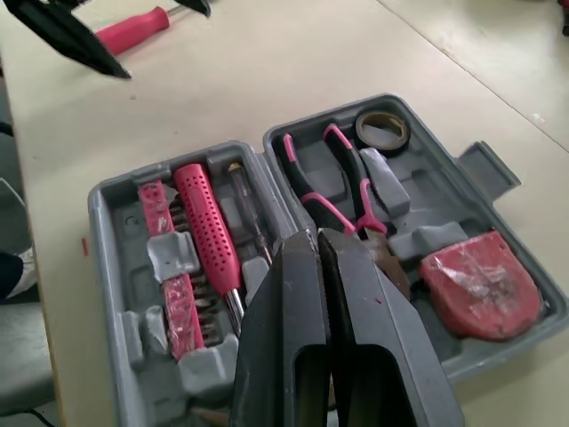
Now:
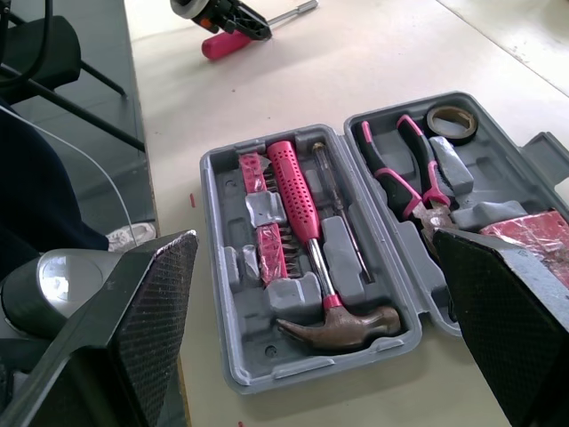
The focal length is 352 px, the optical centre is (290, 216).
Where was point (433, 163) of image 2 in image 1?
[365, 181]
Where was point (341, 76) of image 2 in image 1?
[259, 76]
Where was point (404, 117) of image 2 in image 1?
[330, 127]
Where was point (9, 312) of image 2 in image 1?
out of view
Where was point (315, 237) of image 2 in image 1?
[235, 288]
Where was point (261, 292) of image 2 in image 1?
[173, 368]
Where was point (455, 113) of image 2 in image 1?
[386, 118]
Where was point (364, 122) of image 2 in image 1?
[286, 135]
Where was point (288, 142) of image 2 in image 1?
[198, 165]
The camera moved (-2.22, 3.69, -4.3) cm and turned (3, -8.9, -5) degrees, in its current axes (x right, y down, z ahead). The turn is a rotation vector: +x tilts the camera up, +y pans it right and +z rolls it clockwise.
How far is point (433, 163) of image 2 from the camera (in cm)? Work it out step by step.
Same point in image 1: (365, 181)
Lens distortion: small
Corrected for the turn = (365, 181) rotated by (-3, 8.9, 5) degrees = (426, 208)
Parallax in y = 208 - 163 = 45 px
Pixels from centre = 208 - 216 = -8 px
Depth = (focal length * move down - pixels from centre * move ahead) / parallax = (352 * 3.69 - (-8) * (-4.3)) / 45 = (1298.88 - 34.4) / 45 = 1264.48 / 45 = 28.1 cm
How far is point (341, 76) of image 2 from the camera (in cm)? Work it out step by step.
Same point in image 1: (259, 76)
Lens distortion: small
Corrected for the turn = (259, 76) rotated by (-3, 8.9, 5) degrees = (325, 97)
Parallax in y = 97 - 76 = 21 px
Pixels from centre = 97 - 216 = -119 px
Depth = (focal length * move down - pixels from centre * move ahead) / parallax = (352 * 3.69 - (-119) * (-4.3)) / 21 = (1298.88 - 511.7) / 21 = 787.18 / 21 = 37.5 cm
